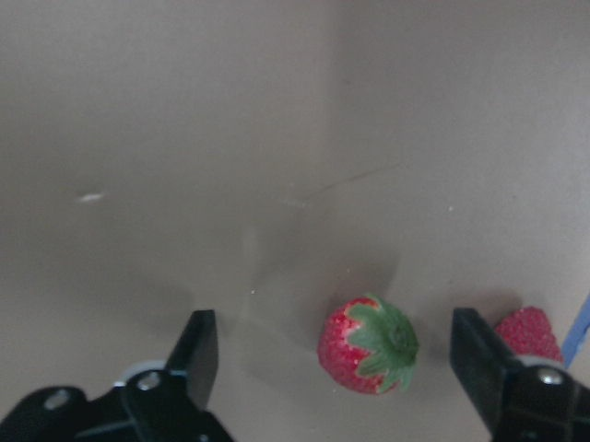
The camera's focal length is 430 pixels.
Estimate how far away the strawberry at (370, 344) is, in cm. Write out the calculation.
True size ≈ 3.0 cm
Edges: (323, 330), (415, 359)
Size in the image = √((415 - 323)² + (359 - 330)²) = 96 px
Depth = focal length · true size / size in the image = 430 · 3.0 / 96 = 13.4 cm
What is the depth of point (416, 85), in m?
0.123
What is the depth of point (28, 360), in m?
0.145
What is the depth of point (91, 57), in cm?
10.6
